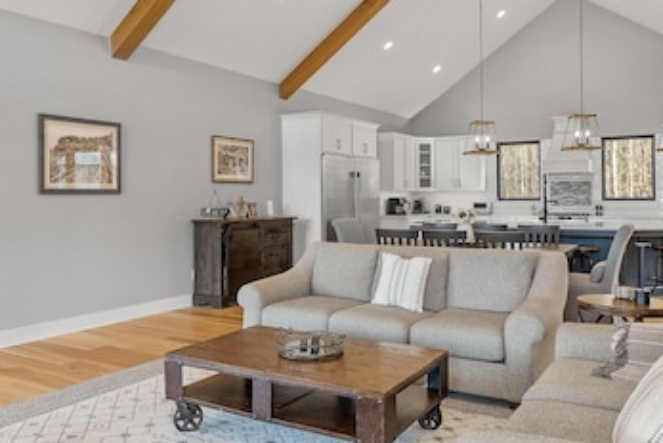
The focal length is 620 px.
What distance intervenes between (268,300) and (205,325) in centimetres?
168

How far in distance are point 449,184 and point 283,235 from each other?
4.11m

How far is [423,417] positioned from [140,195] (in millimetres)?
4116

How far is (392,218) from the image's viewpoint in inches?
396

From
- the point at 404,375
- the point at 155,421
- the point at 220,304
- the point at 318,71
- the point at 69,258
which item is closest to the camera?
the point at 404,375

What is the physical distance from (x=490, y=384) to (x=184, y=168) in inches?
168

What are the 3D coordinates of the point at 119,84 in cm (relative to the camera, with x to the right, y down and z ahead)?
(-201, -130, 590)

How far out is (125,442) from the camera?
307 cm

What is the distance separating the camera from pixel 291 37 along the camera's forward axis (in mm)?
7359

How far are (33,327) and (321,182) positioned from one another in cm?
380

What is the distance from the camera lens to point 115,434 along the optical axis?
10.4ft

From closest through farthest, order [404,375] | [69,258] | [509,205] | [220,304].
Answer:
[404,375] → [69,258] → [220,304] → [509,205]

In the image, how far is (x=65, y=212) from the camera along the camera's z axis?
5471 millimetres

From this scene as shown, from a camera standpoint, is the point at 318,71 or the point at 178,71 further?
the point at 318,71

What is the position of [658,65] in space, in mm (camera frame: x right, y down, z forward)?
(4856, -2318, 9109)

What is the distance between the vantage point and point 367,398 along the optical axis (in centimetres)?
253

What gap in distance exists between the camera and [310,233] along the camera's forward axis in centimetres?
797

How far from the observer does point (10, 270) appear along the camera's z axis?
5.05 meters

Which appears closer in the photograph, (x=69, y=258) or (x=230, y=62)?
(x=69, y=258)

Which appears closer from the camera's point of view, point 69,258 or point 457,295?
point 457,295

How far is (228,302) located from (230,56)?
2.77 meters

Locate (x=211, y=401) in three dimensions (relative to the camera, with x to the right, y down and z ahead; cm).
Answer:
(-57, 86, 301)

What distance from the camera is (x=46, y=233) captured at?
17.4 ft
